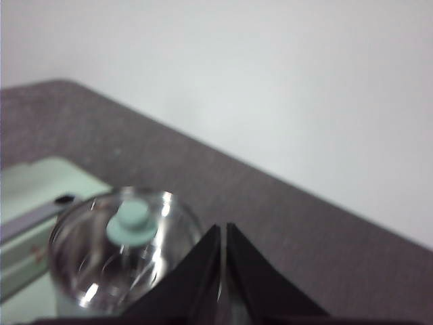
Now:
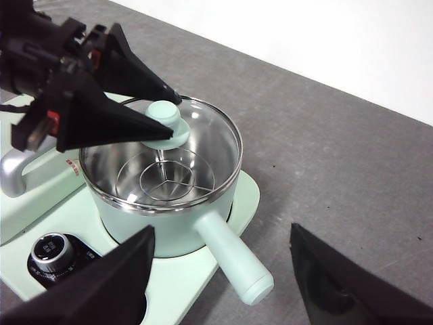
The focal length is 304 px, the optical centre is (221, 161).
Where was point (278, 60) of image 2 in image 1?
[244, 156]
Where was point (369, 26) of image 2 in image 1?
[321, 136]
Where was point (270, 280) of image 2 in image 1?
out of view
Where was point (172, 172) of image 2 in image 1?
[135, 265]
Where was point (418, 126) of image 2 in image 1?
[368, 225]
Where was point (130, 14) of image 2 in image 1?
[113, 104]
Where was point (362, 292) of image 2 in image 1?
on the gripper
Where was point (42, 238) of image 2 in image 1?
out of view
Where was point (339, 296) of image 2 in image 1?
on the gripper
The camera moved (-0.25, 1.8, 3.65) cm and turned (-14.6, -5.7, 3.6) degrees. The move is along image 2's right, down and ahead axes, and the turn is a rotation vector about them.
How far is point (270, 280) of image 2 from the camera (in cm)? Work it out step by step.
Same point in image 1: out of view, so can't triangulate
Depth ≈ 24.2 cm
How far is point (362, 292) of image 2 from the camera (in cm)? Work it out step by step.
Same point in image 1: it moves with the camera, so can't triangulate
Depth ≈ 7.5 cm
